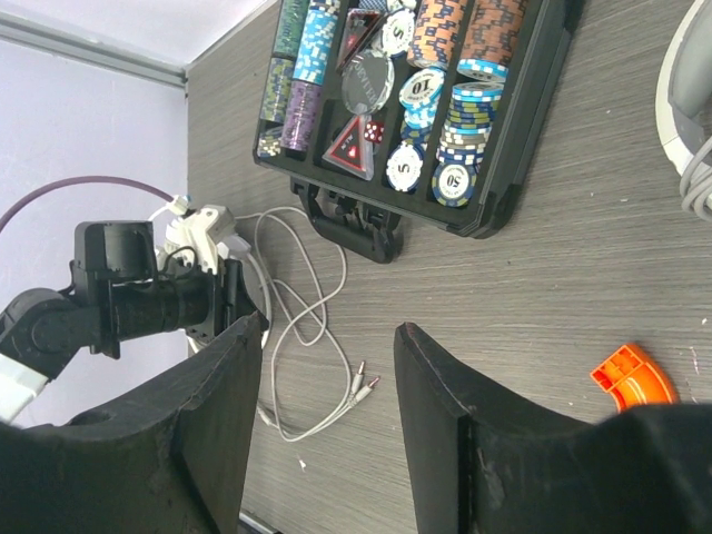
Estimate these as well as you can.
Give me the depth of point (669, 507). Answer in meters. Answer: 0.033 m.
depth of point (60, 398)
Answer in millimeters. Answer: 751 mm.
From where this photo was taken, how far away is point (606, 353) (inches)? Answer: 13.4 in.
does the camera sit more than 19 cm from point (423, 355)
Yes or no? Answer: No.
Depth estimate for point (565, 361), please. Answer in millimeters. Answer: 360 mm.
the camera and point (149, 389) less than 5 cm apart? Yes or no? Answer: No.
